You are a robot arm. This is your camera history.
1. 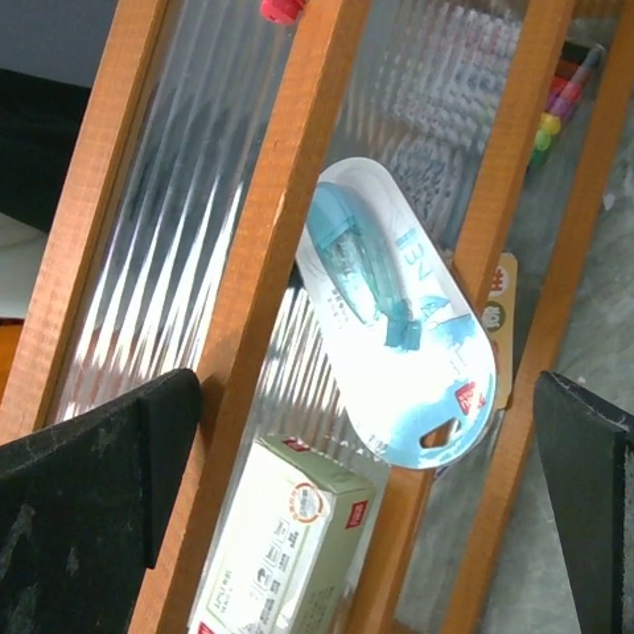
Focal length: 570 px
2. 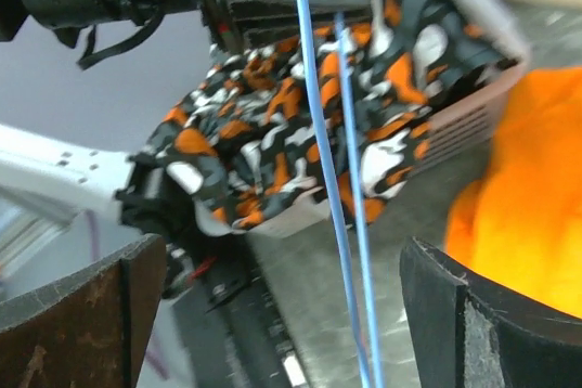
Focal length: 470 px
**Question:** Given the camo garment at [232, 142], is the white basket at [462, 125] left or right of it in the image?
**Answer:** right

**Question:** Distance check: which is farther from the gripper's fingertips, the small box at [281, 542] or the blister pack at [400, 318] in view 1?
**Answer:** the small box

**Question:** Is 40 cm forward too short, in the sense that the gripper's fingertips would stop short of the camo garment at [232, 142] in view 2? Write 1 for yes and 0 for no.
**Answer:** 0

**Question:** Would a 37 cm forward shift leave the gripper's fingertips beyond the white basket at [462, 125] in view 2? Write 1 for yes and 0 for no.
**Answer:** 1

